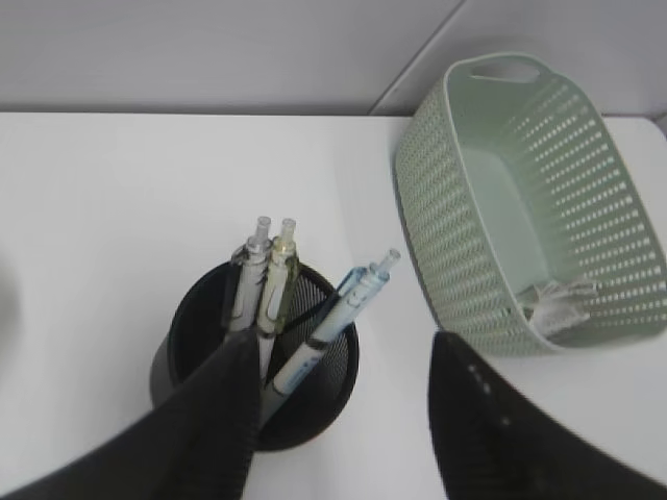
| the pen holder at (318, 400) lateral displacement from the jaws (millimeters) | 10 left |
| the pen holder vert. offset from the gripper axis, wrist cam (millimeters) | 81 down |
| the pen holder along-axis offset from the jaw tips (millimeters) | 93 |
